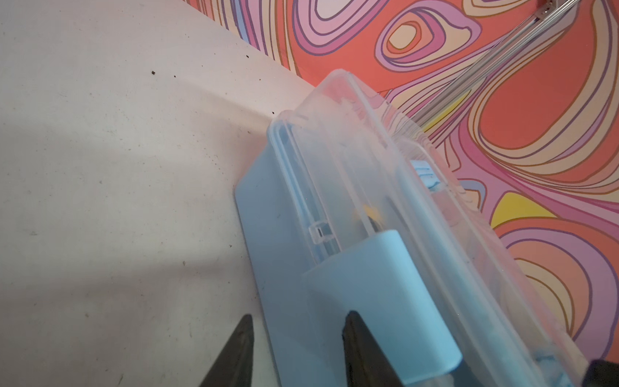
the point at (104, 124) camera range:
6.5 in
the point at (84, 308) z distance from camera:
4.4 in
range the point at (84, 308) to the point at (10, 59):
6.2 in
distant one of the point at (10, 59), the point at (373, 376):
The point at (10, 59)
